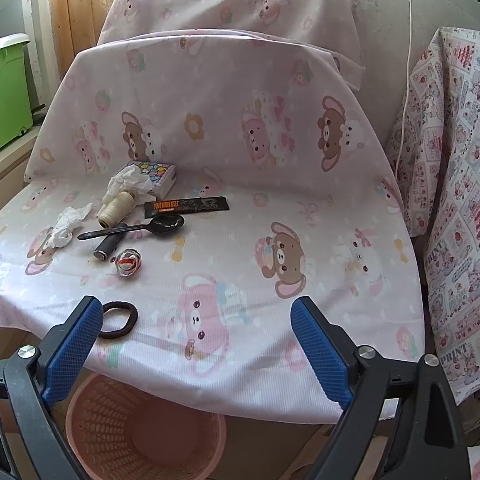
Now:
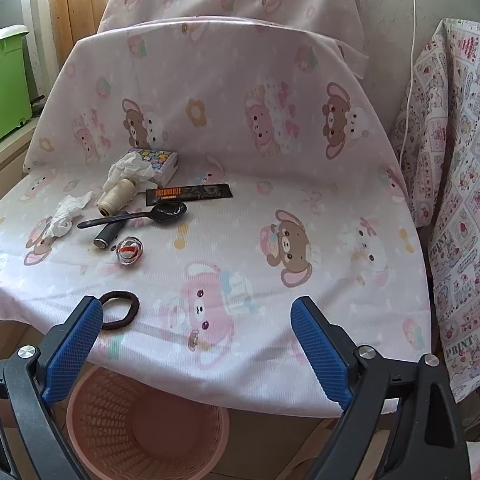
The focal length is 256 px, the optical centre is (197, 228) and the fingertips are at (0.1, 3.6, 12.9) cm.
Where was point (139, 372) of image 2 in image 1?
[138, 380]
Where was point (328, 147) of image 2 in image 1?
[324, 159]
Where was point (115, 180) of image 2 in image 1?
[115, 193]
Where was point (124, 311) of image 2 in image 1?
[123, 321]
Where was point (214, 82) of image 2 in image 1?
[211, 96]
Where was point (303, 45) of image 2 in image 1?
[298, 59]
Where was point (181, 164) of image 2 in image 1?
[179, 177]
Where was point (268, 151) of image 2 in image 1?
[264, 164]
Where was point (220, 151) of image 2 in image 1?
[217, 164]
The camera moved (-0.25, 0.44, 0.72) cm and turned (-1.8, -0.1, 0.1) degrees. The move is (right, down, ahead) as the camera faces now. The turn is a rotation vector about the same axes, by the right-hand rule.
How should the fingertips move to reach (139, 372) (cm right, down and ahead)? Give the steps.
Same point in image 1: (138, 380)
Lens distortion: too large to triangulate
Depth ≈ 16.5 cm
Right of the camera ≈ -4.3 cm
Down from the camera ≈ 10.7 cm
From the fingertips = (right, down, depth) - fingertips = (-4.3, 10.7, 16.5) - (0.1, 3.6, 12.9) = (-4.4, 7.1, 3.6) cm
Would closing now pinch that exact spot? no
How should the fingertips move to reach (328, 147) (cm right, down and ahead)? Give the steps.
Same point in image 1: (324, 159)
Lens distortion: too large to triangulate
Depth ≈ 27.8 cm
Right of the camera ≈ 16.4 cm
Down from the camera ≈ -10.1 cm
From the fingertips = (right, down, depth) - fingertips = (16.4, -10.1, 27.8) - (0.1, 3.6, 12.9) = (16.3, -13.7, 14.9) cm
Would closing now pinch that exact spot? no
